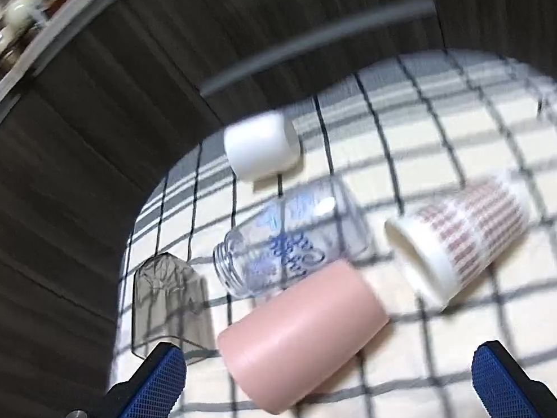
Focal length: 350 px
- how long is the plain pink cup at pixel (293, 342) actually, not in the image
Report lengths in m. No need to be exact.
- 0.10 m end to end.
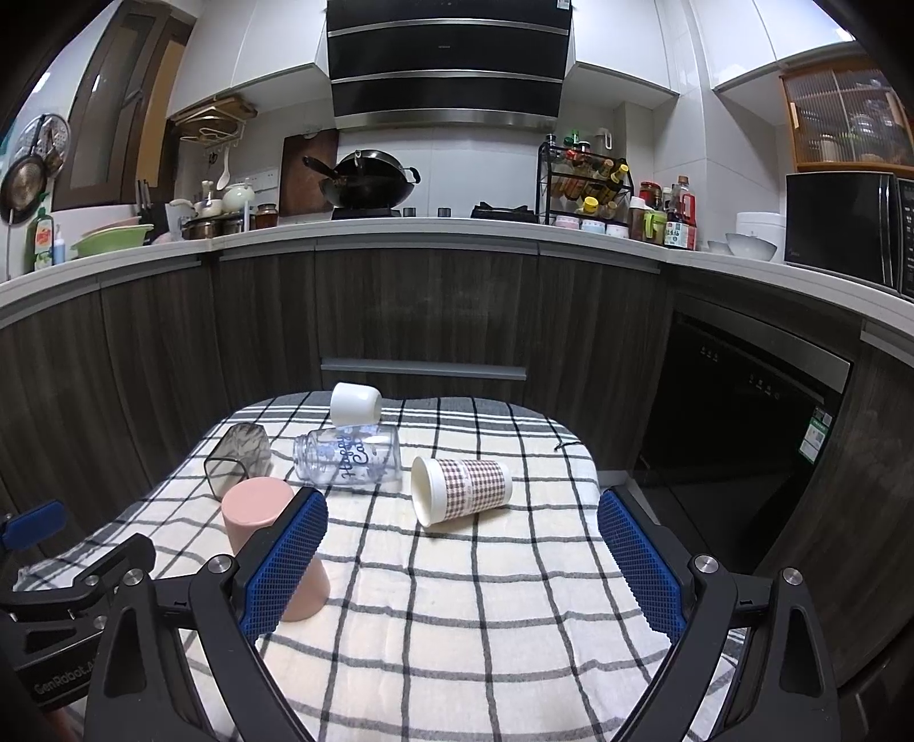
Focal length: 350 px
- how long is the plaid paper cup at pixel (449, 488) actually, not in the image
Report lengths in m. No need to be exact.
- 0.11 m end to end.
